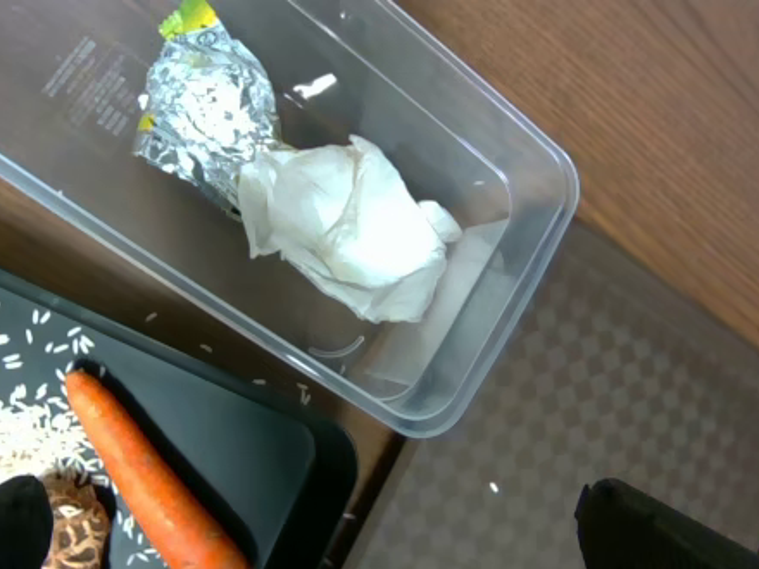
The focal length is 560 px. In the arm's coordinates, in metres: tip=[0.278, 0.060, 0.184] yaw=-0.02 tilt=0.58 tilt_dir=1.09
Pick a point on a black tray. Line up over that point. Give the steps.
Black tray: pixel (209, 412)
Going straight down, the gripper lands at: (207, 396)
Offset right in the image ≈ 0.000 m
Offset up in the image ≈ -0.008 m
Image right, in the arm's axes = (cos(yaw), sin(yaw)) = (cos(-0.02), sin(-0.02)) = (1.000, -0.020)
Image up, in the arm's axes = (-sin(yaw), cos(yaw)) = (0.020, 1.000)
Move = offset right × image right + offset up × image up = 0.000 × (1.000, -0.020) + (-0.008) × (0.020, 1.000) = (0.000, -0.008) m
Goal = tip + move = (0.278, 0.060) + (0.000, -0.008) = (0.278, 0.052) m
Distance to move = √(0.000² + (-0.008)²) = 0.008 m
Lined up before the move (within 0.02 m)? 0.008 < 0.02, so yes
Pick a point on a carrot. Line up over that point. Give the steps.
Carrot: pixel (206, 561)
Going straight down, the gripper lands at: (207, 396)
Offset right in the image ≈ -0.002 m
Offset up in the image ≈ -0.072 m
Image right, in the arm's axes = (cos(yaw), sin(yaw)) = (cos(-0.02), sin(-0.02)) = (1.000, -0.020)
Image up, in the arm's axes = (-sin(yaw), cos(yaw)) = (0.020, 1.000)
Move = offset right × image right + offset up × image up = -0.002 × (1.000, -0.020) + (-0.072) × (0.020, 1.000) = (-0.003, -0.072) m
Goal = tip + move = (0.278, 0.060) + (-0.003, -0.072) = (0.275, -0.012) m
Distance to move = √((-0.003)² + (-0.072)²) = 0.072 m
Lined up before the move (within 0.02 m)? 0.072 ≥ 0.02, so no
